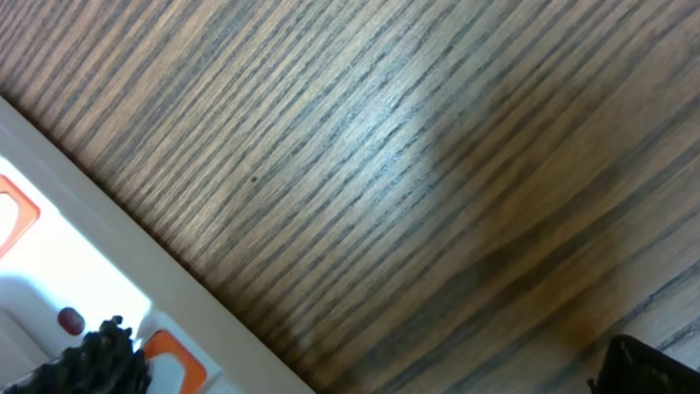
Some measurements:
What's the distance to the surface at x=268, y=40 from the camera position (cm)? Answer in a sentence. In camera coordinates, the surface at x=268, y=40 has a depth of 11.0 centimetres.
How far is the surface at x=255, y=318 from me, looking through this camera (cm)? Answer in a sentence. The image puts the surface at x=255, y=318 at a depth of 12.1 centimetres.
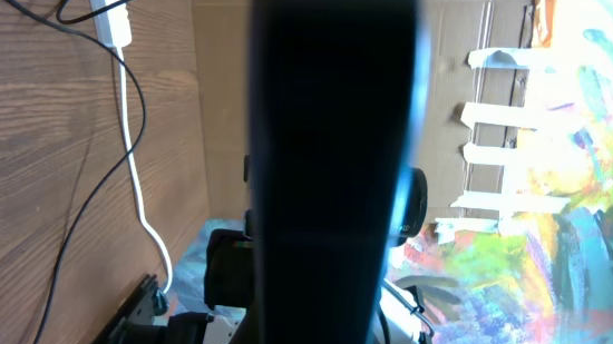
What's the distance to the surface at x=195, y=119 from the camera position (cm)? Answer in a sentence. In camera coordinates, the surface at x=195, y=119 has a depth of 94.1 centimetres.
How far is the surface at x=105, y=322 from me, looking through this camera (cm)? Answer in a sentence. The image puts the surface at x=105, y=322 at a depth of 54.1 centimetres.
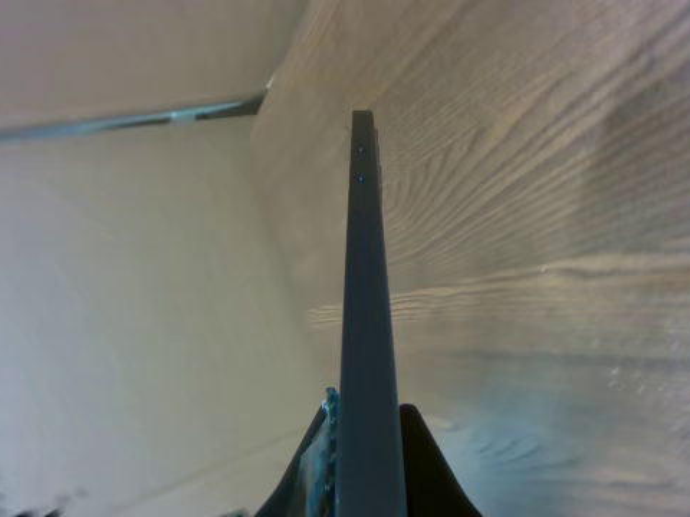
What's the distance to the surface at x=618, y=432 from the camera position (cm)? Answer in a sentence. In camera coordinates, the surface at x=618, y=432 has a depth of 32.6 centimetres.
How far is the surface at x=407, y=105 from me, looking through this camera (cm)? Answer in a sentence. The image puts the surface at x=407, y=105 at a depth of 44.9 centimetres.
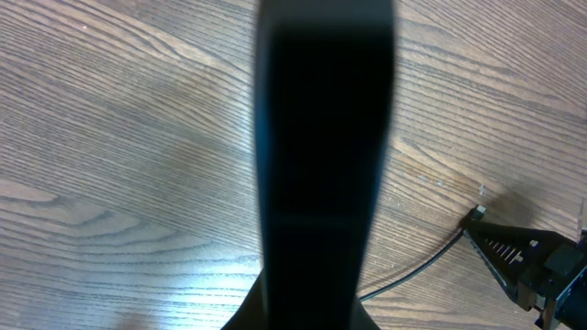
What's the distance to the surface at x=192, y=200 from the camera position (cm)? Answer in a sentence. In camera coordinates, the surface at x=192, y=200 has a depth of 27.4 centimetres.
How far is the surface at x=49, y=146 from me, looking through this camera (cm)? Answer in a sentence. The image puts the surface at x=49, y=146 at a depth of 24.4 centimetres.
